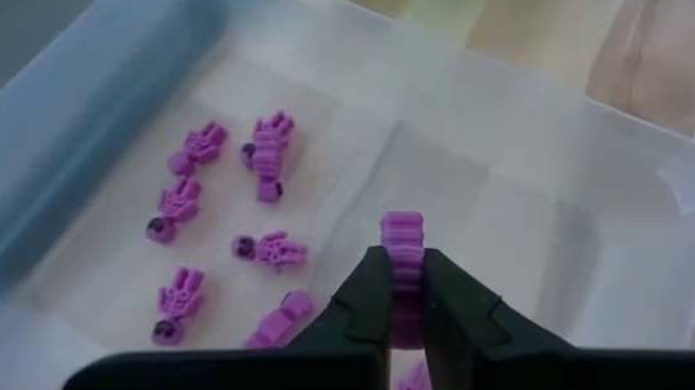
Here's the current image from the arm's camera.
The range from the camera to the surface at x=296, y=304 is 17.7 centimeters.
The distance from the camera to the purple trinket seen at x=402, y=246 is 10.5 centimeters.
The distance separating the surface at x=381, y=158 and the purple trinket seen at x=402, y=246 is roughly 11.0 centimeters.
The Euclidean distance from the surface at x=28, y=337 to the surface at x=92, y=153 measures 9.0 centimeters.
